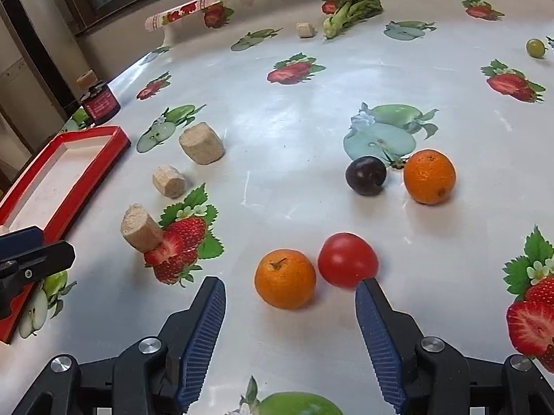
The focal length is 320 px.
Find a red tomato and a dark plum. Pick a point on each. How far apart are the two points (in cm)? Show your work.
Red tomato: pixel (347, 261), depth: about 16.7 cm
Dark plum: pixel (367, 172), depth: about 21.1 cm
Offset across the image: about 5.6 cm
Depth offset = 21.1 - 16.7 = 4.4 cm
Straight-line distance = sqrt(offset across the image^2 + depth offset^2) = sqrt(5.6^2 + 4.4^2) = 7.1 cm
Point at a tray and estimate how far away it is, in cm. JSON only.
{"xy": [53, 189], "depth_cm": 36.7}
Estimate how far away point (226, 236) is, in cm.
23.2
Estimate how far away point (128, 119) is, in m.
0.437
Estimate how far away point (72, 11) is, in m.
1.474
